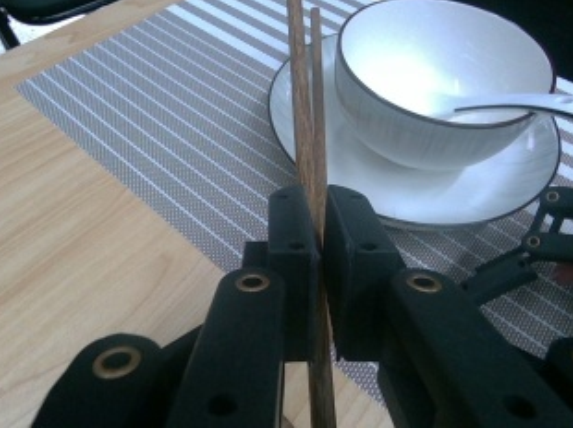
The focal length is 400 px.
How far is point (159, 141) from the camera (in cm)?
27.3
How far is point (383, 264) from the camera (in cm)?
7.7
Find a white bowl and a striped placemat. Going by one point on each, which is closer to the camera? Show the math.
White bowl: pixel (426, 47), depth ≈ 24.9 cm
Striped placemat: pixel (156, 98), depth ≈ 29.7 cm
Comparison: 24.9 < 29.7
Answer: white bowl
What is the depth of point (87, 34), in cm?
34.4
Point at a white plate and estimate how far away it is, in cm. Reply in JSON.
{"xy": [422, 200], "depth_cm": 23.8}
